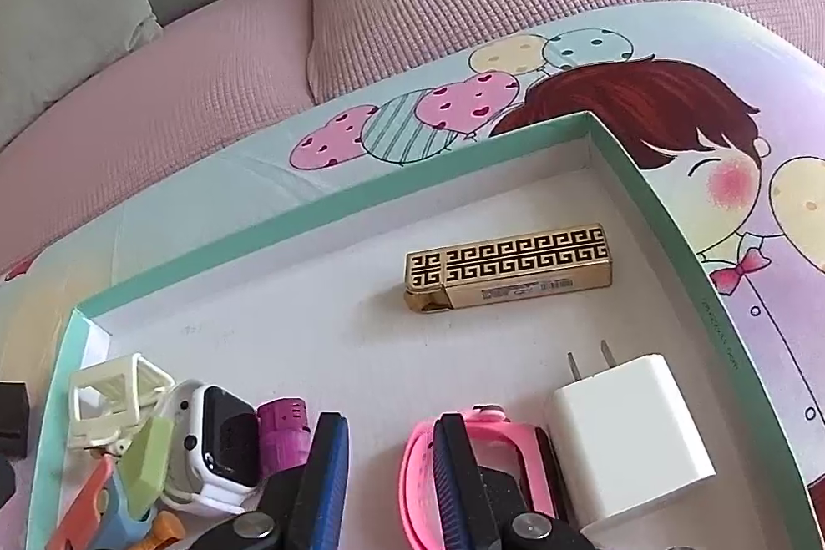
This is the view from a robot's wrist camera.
Would the gold patterned box at pixel <565, 259> sit on the left once the photo is rotated through 180 degrees?
Yes

Which way do you tap the pink watch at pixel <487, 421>, right or left in this view, to close the gap between it and the white charger?
Right

Suppose the pink watch is dragged straight away from the white charger. Which way does it move in the camera's view, right or left?
Left

